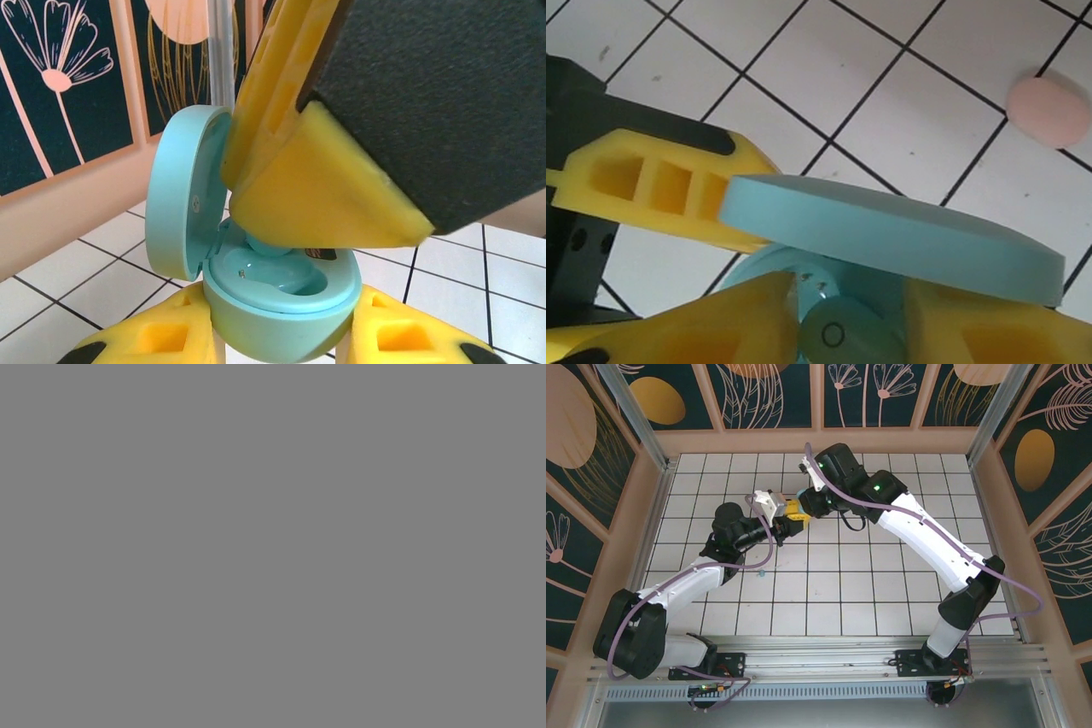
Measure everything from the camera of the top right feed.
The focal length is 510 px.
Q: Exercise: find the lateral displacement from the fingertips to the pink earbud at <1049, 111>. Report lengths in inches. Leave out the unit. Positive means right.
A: 6.0
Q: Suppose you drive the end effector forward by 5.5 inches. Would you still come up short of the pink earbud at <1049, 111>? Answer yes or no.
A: Yes.
